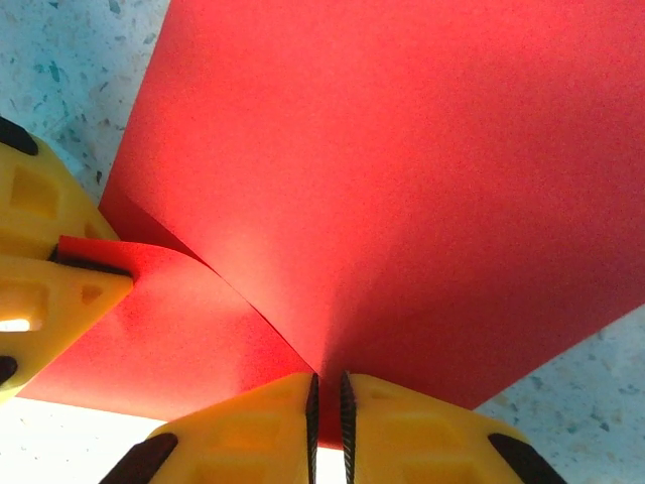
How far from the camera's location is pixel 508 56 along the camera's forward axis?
0.07 meters

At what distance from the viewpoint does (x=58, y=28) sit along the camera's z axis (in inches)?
3.97

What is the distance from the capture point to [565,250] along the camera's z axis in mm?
72

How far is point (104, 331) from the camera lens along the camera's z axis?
112mm

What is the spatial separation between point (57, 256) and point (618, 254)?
114 mm

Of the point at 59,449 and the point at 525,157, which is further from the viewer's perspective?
the point at 59,449

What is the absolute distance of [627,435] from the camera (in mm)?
74

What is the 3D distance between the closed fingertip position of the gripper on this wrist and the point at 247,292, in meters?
0.03

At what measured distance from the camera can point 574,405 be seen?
76 mm

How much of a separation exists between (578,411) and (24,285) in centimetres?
11.2

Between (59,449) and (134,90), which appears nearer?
(134,90)

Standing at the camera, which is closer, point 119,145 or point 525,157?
point 525,157

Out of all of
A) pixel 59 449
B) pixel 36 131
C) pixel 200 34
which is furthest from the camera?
pixel 59 449

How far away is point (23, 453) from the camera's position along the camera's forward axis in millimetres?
153

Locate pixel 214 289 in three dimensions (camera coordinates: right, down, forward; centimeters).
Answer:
(-2.8, 1.1, 10.0)

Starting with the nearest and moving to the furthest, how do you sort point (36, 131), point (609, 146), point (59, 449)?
1. point (609, 146)
2. point (36, 131)
3. point (59, 449)

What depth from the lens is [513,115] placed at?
0.230 feet

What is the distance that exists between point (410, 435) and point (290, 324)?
40 mm

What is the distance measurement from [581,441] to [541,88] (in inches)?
2.68

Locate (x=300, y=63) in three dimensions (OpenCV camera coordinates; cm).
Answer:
(-0.5, -3.7, 8.0)

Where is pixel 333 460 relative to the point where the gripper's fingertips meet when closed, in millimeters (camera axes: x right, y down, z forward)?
(1, 20, 7)

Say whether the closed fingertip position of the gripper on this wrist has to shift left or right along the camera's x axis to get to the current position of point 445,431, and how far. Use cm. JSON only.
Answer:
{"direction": "right", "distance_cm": 1.9}

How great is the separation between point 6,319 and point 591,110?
11.4 cm

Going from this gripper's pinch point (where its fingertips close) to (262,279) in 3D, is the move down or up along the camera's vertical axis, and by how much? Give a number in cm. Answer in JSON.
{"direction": "up", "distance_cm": 2.7}

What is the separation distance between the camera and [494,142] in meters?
0.07

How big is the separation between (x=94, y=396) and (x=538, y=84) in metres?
0.14

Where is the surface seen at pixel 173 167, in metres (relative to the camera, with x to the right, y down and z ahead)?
(-0.037, -0.019, 0.096)
